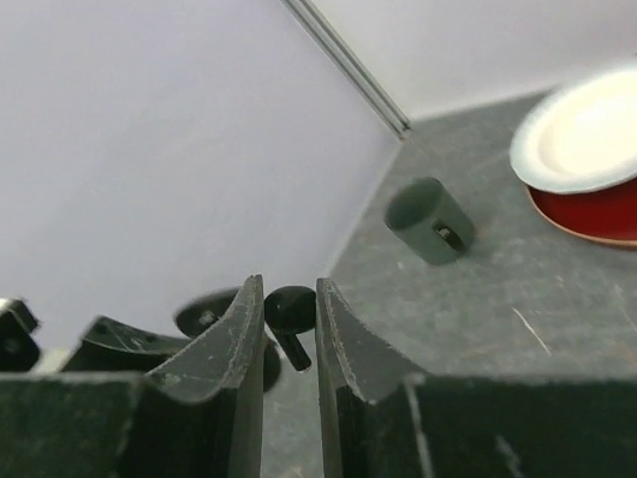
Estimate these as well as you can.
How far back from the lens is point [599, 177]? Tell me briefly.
Somewhere near 0.52 m.
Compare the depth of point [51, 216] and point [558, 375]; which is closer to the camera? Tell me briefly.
Point [558, 375], it seems.
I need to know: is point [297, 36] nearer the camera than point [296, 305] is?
No
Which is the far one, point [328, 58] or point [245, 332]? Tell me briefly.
Point [328, 58] sits farther back.
